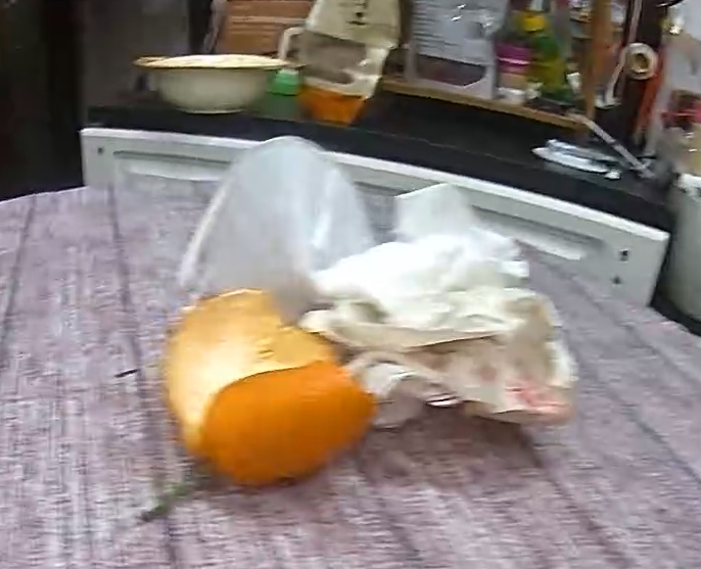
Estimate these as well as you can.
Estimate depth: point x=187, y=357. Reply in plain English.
Depth: 247mm.
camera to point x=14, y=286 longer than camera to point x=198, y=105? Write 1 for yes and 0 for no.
0
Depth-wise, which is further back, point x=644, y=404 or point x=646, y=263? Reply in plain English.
Point x=646, y=263 is further.
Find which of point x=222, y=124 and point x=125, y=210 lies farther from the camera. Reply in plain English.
Point x=222, y=124 is the more distant one.
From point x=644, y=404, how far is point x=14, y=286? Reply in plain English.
roughly 406mm
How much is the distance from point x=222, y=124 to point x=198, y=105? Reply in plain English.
It comes to 41mm.
